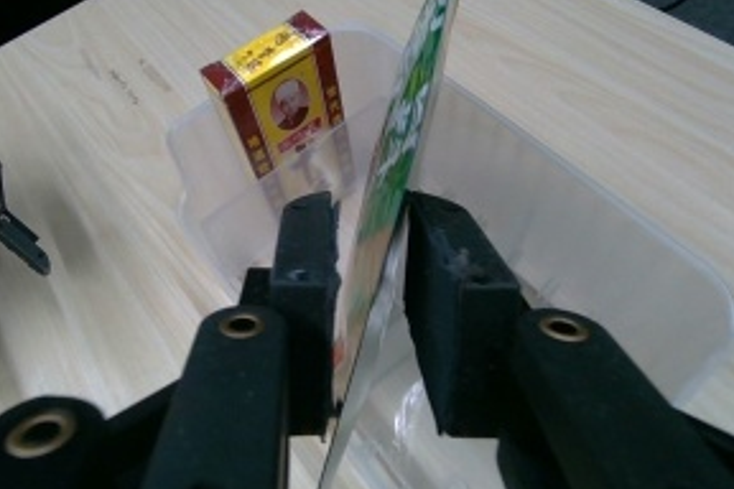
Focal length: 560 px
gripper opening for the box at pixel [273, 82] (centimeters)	5.7
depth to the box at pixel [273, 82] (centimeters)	25.2
